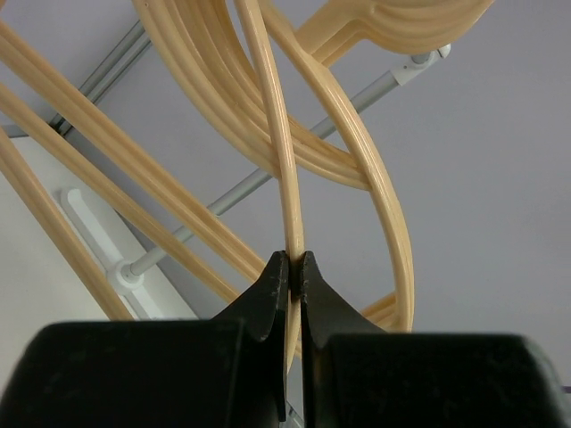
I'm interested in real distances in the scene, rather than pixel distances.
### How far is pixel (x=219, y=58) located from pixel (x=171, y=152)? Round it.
0.60 meters.

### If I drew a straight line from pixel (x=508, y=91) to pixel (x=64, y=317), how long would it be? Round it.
0.74 meters.

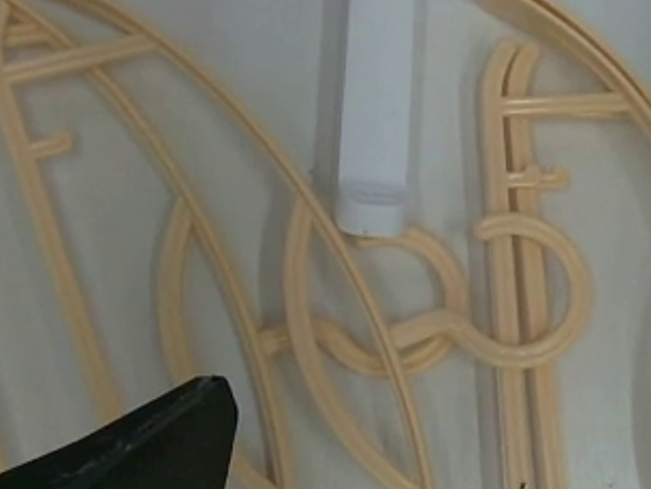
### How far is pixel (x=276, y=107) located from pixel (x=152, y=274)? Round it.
0.09 meters.

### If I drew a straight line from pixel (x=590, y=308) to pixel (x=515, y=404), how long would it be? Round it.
0.05 meters.

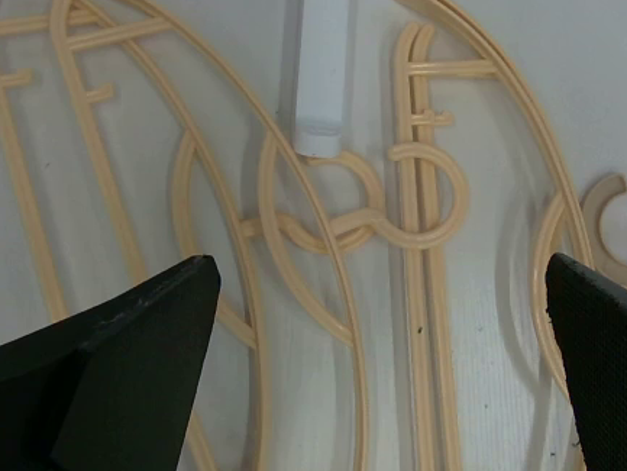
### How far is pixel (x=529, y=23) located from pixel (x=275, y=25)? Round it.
0.18 meters.

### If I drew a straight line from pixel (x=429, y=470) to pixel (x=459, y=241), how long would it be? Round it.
0.14 meters.

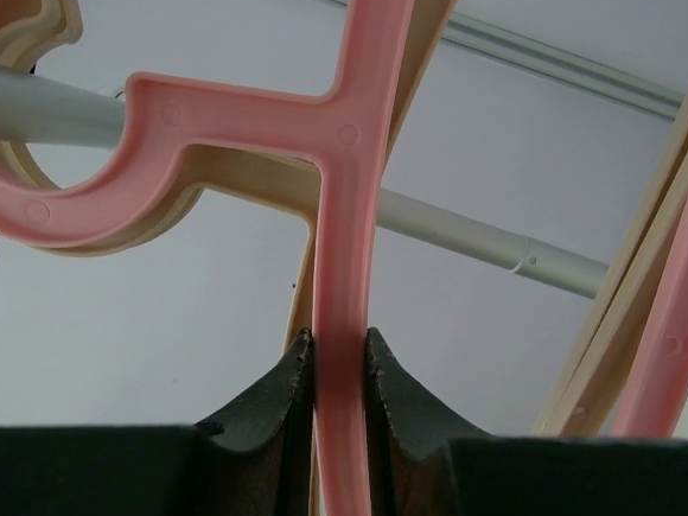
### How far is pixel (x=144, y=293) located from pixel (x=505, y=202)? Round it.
0.51 meters.

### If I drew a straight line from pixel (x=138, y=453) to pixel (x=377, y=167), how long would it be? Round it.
0.11 meters.

